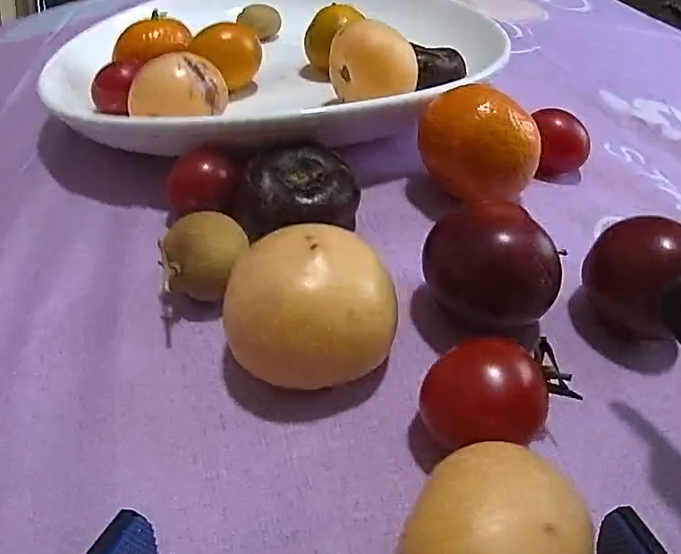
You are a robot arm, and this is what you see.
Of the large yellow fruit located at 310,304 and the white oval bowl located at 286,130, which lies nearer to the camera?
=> The large yellow fruit
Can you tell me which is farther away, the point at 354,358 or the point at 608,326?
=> The point at 608,326
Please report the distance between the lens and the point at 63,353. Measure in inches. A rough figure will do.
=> About 6 inches
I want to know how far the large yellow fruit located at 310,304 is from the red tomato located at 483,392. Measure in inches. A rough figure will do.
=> About 2 inches
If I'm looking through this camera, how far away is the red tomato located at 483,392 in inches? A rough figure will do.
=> About 5 inches
